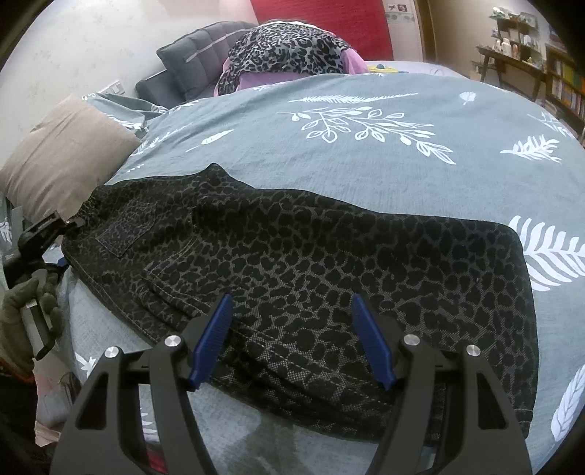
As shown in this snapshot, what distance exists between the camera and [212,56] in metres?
1.110

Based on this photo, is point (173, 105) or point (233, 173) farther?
point (173, 105)

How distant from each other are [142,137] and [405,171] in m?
0.815

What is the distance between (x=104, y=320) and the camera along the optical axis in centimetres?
17.0

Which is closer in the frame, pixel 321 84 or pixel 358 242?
pixel 358 242

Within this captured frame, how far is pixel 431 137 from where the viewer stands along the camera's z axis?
0.272 metres

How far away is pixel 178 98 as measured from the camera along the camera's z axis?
104.7 cm

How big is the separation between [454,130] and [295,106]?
34.4 cm

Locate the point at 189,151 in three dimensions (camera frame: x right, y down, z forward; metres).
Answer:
(-0.216, -0.189, 0.423)

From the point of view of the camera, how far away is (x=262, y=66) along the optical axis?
0.791 metres

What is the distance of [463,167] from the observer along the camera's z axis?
21.5 centimetres

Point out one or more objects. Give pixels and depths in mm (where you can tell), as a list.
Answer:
- pillow [62, 154]
- pants [293, 263]: 160 mm
- bed [366, 146]: 285 mm

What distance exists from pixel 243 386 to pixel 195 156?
409mm

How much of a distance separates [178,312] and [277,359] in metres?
0.088

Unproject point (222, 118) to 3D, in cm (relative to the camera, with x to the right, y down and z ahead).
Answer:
(-16.7, -29.9, 48.3)

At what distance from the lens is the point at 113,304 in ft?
0.541

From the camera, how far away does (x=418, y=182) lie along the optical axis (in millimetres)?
217

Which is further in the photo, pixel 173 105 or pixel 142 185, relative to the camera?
pixel 173 105
